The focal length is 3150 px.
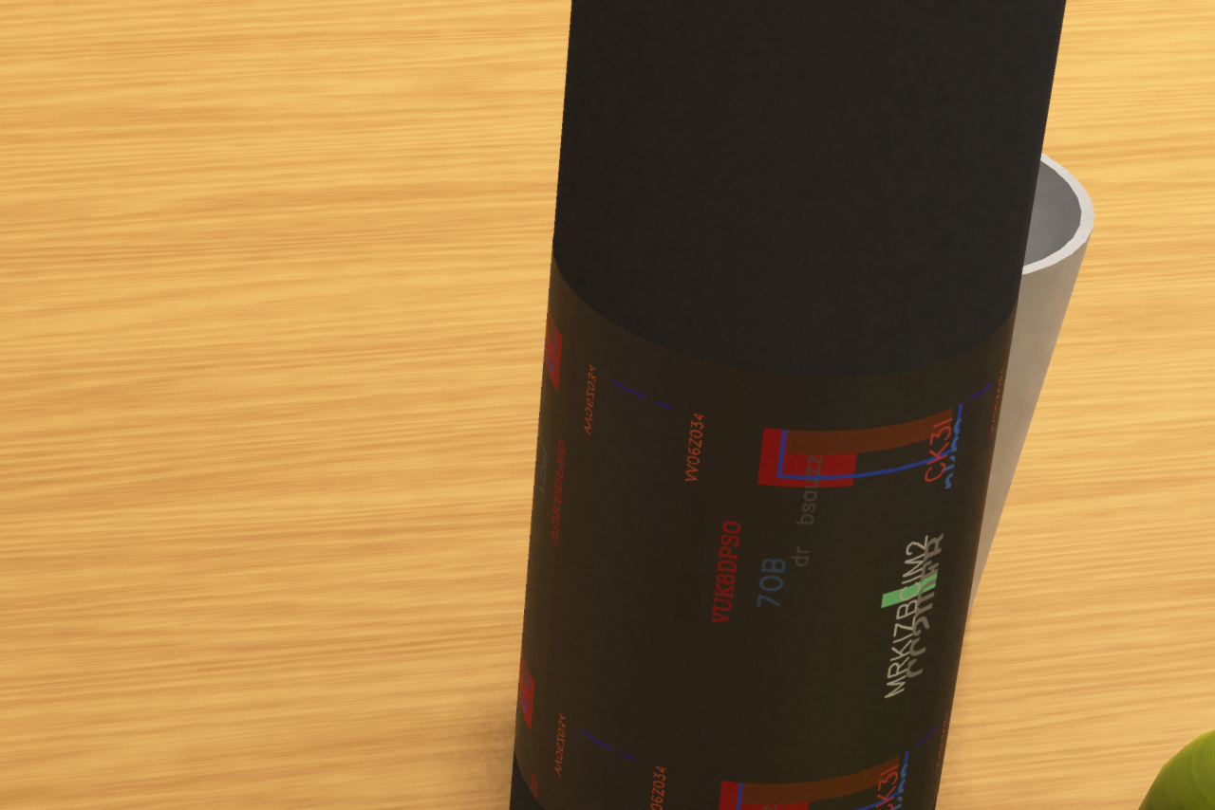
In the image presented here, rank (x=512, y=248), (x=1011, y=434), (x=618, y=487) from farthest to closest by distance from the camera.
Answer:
(x=512, y=248) → (x=1011, y=434) → (x=618, y=487)

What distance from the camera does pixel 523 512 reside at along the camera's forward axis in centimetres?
79.9

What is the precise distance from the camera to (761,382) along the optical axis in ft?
1.826

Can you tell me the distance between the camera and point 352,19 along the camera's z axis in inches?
41.70

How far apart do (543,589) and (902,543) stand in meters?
0.074

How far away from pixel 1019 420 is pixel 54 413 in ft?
0.843

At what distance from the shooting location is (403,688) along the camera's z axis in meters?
0.730

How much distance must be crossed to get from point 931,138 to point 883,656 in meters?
0.109

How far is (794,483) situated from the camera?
0.566 meters

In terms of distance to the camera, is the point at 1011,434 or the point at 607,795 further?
the point at 1011,434

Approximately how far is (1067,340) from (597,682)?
0.335 metres

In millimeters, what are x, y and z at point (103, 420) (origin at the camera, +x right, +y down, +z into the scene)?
(-131, 4, 822)

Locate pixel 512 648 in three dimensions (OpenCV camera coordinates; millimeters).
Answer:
(-23, 58, 747)

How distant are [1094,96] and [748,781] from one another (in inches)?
19.81

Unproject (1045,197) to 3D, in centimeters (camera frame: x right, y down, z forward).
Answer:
(10.4, -4.9, 74.9)

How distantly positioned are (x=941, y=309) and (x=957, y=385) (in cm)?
1.9

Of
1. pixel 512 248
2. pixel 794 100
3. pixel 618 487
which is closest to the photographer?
pixel 794 100

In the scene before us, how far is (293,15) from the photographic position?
1.058 meters

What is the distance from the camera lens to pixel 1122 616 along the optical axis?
78.0cm

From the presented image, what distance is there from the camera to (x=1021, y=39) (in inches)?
21.20

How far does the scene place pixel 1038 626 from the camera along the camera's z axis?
2.535 feet

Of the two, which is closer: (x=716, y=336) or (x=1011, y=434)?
(x=716, y=336)

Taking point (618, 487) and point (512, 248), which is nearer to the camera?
point (618, 487)
